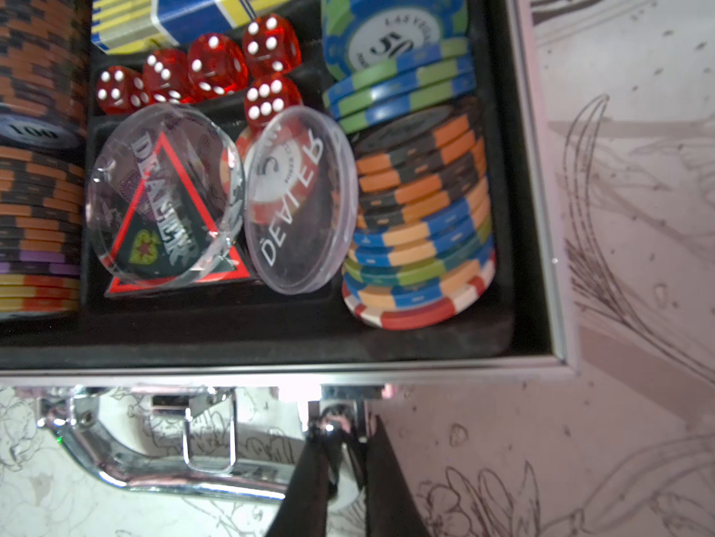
Q1. Pixel (78, 412) is how far from the chrome handle at (156, 470) (meters)? A rough figure will do.
A1. 0.03 m.

Q2. Could you estimate how far the chrome handle at (156, 470) is from the camera (meters)? A rough figure will do.
A2. 0.11 m.

Q3. How far is pixel (620, 134) from me, looking through this camera (meters)? A rough figure will do.
A3. 0.10 m.

